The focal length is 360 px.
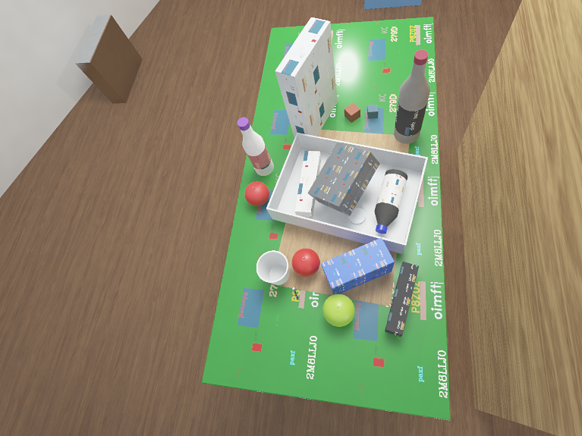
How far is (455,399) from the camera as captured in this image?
153.0 centimetres

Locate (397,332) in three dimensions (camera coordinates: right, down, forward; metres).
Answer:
(0.247, 0.266, 0.834)

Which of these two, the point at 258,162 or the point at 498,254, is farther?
the point at 498,254

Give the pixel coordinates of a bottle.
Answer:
(389,199)

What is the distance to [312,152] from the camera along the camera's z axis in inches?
42.46

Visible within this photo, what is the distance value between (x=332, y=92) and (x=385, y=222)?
1.495ft

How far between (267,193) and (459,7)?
223.4 cm

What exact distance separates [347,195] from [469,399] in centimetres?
120.1

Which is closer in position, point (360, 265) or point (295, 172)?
point (360, 265)

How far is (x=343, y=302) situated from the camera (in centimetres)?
86.1

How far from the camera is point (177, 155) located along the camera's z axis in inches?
91.22

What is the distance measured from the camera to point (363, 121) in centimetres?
113.6

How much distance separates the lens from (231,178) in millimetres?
2174

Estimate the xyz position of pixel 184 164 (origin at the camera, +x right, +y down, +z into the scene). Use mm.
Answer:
(-682, -343, 2282)

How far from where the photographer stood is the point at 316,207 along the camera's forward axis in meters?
1.046

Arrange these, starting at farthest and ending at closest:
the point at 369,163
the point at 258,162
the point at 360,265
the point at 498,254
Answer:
the point at 498,254
the point at 258,162
the point at 369,163
the point at 360,265

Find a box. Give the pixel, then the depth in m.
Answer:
[358,266], 0.862 m

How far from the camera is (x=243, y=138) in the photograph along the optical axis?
0.975 meters

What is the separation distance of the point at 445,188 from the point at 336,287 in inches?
51.51

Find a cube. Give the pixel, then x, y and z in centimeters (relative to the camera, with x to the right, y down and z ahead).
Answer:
[352, 112], at (19.1, -32.9, 111.2)
